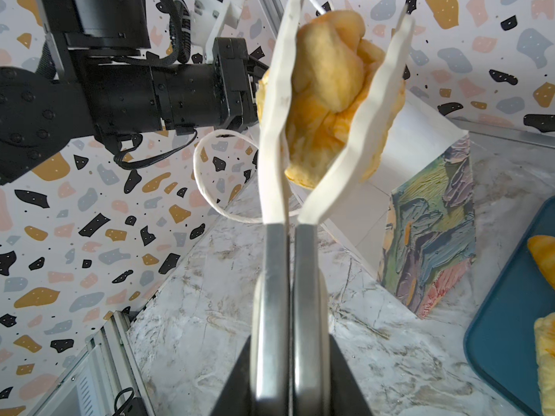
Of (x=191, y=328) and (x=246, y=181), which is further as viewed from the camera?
(x=246, y=181)

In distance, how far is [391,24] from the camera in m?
0.457

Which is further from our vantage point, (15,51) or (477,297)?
(15,51)

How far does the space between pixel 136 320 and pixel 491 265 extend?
67.8 centimetres

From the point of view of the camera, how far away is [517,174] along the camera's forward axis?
389mm

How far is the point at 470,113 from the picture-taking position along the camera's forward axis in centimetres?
48.1

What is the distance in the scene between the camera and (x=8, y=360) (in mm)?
551

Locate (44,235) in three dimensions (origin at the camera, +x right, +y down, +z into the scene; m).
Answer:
(-0.434, 0.046, 0.512)

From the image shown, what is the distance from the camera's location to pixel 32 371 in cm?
58.7

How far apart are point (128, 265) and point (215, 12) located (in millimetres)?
565

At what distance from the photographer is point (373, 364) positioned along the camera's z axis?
1.167ft

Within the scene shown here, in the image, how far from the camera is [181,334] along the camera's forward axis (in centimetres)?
52.9

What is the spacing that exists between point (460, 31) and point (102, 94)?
50.0 cm

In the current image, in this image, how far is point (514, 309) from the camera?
0.309 metres

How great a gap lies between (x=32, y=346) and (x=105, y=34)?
0.650m

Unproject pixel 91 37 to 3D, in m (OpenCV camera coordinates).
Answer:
(-0.140, -0.121, 0.201)

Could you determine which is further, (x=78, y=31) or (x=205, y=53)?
(x=205, y=53)

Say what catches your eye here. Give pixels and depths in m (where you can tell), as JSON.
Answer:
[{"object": "golden fake bread", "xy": [330, 89]}, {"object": "dark-teal tray", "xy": [528, 290], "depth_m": 0.312}]
